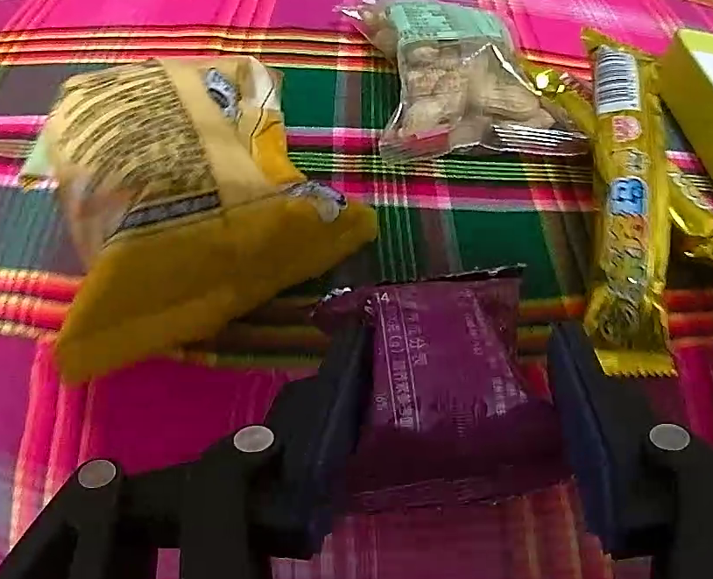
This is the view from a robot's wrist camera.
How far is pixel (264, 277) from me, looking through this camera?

Depth: 141 mm.

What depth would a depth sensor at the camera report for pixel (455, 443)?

It's about 101 mm away.

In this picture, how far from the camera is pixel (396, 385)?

About 108 mm.

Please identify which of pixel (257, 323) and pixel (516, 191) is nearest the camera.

Pixel (257, 323) is closer to the camera.

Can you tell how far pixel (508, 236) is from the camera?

Its depth is about 182 mm.

